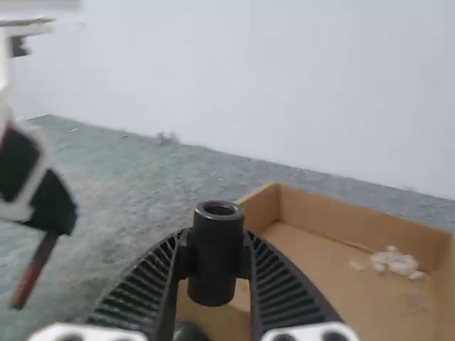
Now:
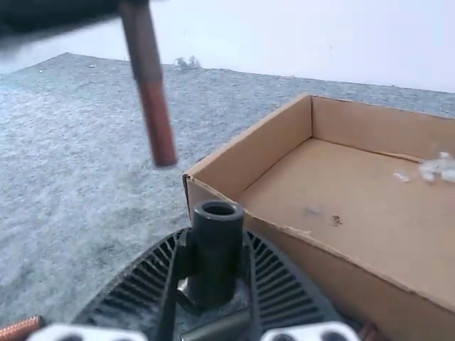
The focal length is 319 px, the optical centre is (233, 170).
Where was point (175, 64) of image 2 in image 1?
[156, 137]
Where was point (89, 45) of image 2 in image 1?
[74, 109]
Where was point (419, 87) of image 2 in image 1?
[371, 181]
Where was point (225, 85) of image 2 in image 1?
[201, 162]
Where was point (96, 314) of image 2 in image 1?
on the gripper
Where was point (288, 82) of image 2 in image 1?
[259, 165]
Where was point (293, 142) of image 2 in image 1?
[261, 224]
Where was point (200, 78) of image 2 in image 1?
[177, 153]
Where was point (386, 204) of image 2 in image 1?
[342, 291]
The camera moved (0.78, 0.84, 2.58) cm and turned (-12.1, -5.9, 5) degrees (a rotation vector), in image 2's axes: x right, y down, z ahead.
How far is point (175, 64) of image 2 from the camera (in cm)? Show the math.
In image 1: (156, 137)
Lens distortion: small
With the camera's turn undone = (156, 137) rotated by (12.1, 5.9, -5) degrees = (182, 73)
Shift in y = 73 - 64 = 9 px, too small to triangulate
Estimated depth ≈ 59.5 cm
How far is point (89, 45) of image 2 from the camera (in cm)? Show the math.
In image 1: (74, 109)
Lens distortion: small
With the camera's turn undone = (74, 109) rotated by (12.1, 5.9, -5) degrees = (98, 53)
Shift in x = 98 - 89 = 9 px, too small to triangulate
Estimated depth ≈ 68.0 cm
